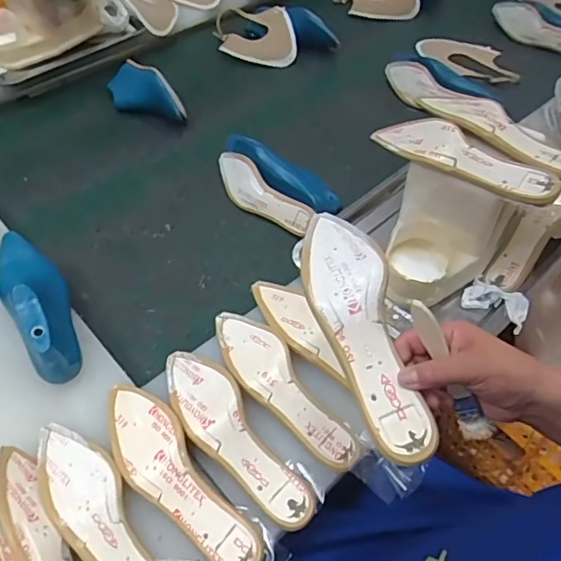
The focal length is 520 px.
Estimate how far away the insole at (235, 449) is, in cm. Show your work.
Endpoints: (171, 353), (297, 529)
Physical size ~ 24.7 cm
Size in pixels = sqrt((297 - 171)**2 + (529 - 353)**2) = 216 px
Depth = focal length * physical size / size in pixels = 520 * 24.7 / 216 = 59.5 cm
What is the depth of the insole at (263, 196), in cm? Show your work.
Endpoints: (218, 162), (306, 232)
Physical size ~ 20.3 cm
Size in pixels = sqrt((306 - 218)**2 + (232 - 162)**2) = 112 px
Depth = focal length * physical size / size in pixels = 520 * 20.3 / 112 = 94.2 cm
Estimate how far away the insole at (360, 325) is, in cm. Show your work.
Endpoints: (325, 212), (403, 465)
Physical size ~ 23.9 cm
Size in pixels = sqrt((403 - 325)**2 + (465 - 212)**2) = 265 px
Depth = focal length * physical size / size in pixels = 520 * 23.9 / 265 = 46.9 cm
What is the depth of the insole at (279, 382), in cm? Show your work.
Endpoints: (224, 312), (343, 471)
Physical size ~ 24.5 cm
Size in pixels = sqrt((343 - 224)**2 + (471 - 312)**2) = 199 px
Depth = focal length * physical size / size in pixels = 520 * 24.5 / 199 = 64.0 cm
